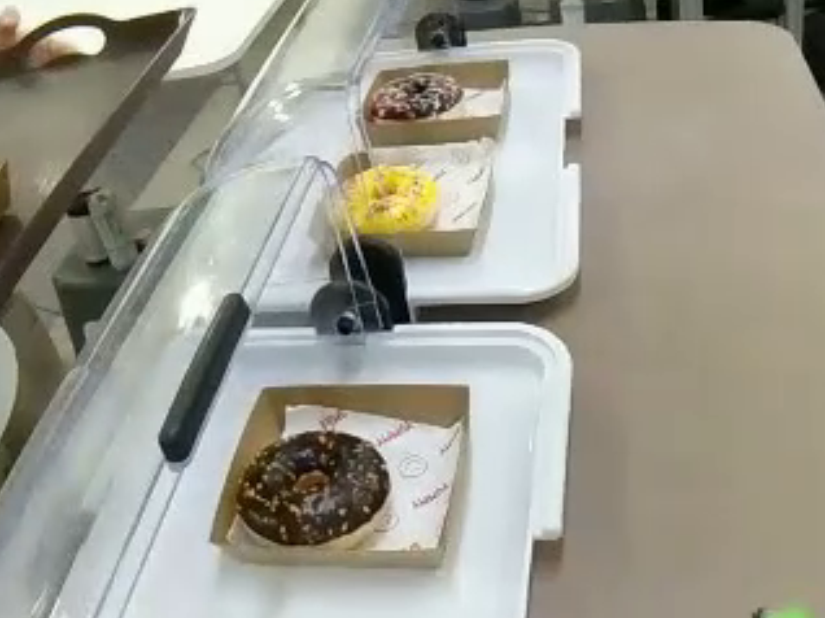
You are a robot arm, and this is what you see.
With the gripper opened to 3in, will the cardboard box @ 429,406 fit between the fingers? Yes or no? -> No
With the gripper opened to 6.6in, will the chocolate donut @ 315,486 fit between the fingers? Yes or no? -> Yes
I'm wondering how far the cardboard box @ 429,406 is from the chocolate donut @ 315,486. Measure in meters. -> 0.097
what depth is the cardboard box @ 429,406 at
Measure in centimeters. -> 60.6
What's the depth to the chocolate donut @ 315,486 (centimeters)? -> 55.6
